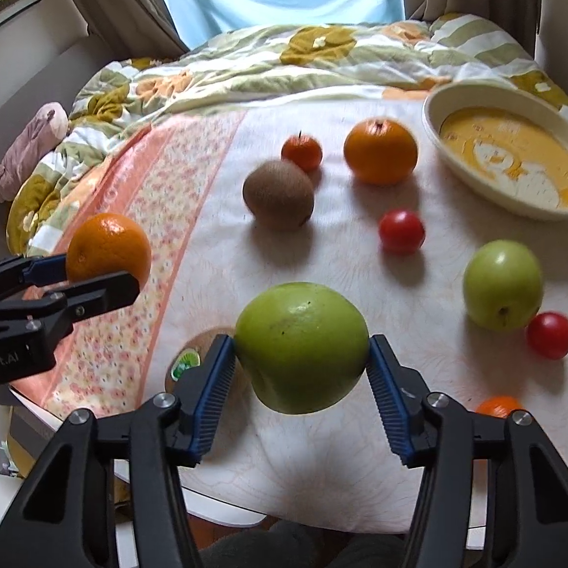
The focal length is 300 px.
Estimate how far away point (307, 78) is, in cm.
69.0
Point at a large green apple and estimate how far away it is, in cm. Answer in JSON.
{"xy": [300, 347], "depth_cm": 9.9}
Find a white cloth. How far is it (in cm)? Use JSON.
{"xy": [396, 284], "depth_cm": 19.5}
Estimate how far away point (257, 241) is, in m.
0.237
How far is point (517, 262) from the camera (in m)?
0.134
